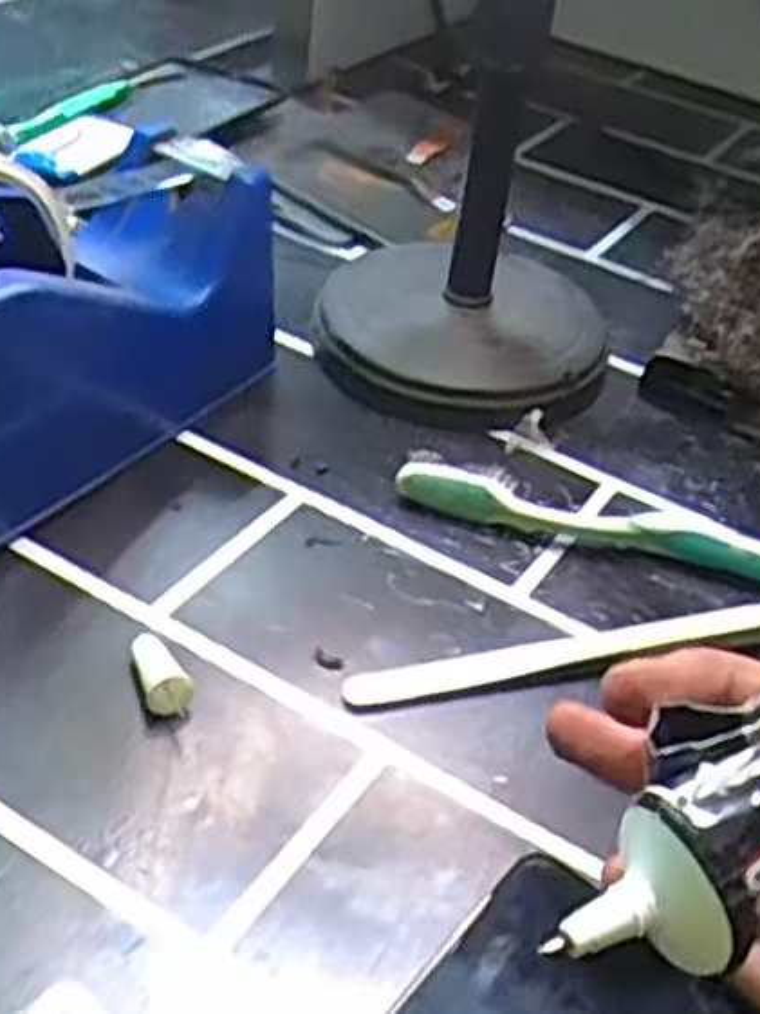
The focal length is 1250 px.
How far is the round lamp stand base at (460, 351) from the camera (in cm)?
45.5
